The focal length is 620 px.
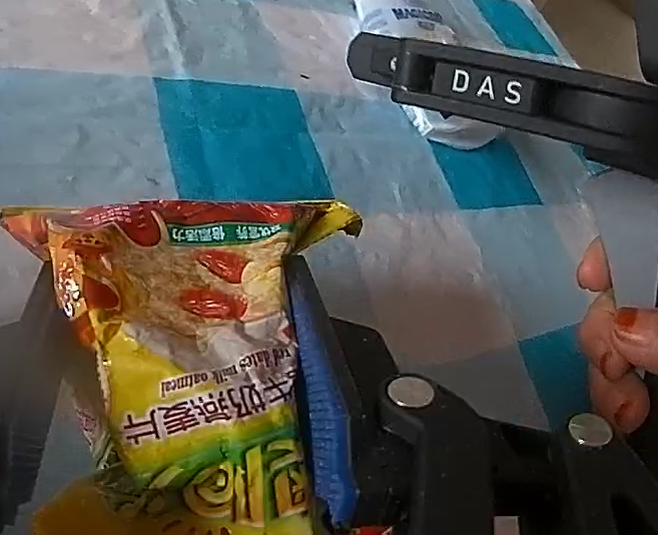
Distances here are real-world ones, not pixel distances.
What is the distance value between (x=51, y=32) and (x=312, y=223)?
0.398ft

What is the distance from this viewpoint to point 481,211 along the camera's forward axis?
242 millimetres

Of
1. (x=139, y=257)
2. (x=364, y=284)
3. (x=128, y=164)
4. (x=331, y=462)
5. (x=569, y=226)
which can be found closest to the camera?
(x=331, y=462)

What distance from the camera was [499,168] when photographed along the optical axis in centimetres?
26.4

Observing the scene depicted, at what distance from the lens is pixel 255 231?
0.124 m

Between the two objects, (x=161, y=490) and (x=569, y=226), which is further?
(x=569, y=226)

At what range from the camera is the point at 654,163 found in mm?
144

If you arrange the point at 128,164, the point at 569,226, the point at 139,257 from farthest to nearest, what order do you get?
the point at 569,226, the point at 128,164, the point at 139,257

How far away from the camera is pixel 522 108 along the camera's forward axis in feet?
0.519

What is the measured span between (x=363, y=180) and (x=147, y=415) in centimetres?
13.9

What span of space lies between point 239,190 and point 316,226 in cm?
5.9

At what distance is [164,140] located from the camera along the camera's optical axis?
18.2cm

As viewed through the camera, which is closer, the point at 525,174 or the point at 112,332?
the point at 112,332

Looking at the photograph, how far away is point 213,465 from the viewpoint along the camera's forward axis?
0.313ft

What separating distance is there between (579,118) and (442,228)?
82 millimetres

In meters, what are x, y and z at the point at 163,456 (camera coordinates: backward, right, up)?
(-0.094, -0.025, -0.031)

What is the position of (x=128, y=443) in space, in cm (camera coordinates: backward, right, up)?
(-9.4, -3.0, -3.0)

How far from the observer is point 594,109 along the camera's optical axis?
0.148 metres

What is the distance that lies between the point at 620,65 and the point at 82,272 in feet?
9.409

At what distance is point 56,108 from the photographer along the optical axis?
167 millimetres

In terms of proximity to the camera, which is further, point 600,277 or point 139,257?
point 600,277

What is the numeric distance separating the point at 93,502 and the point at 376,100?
198 mm

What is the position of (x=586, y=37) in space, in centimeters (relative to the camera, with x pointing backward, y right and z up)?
(-239.4, 117.2, 90.4)
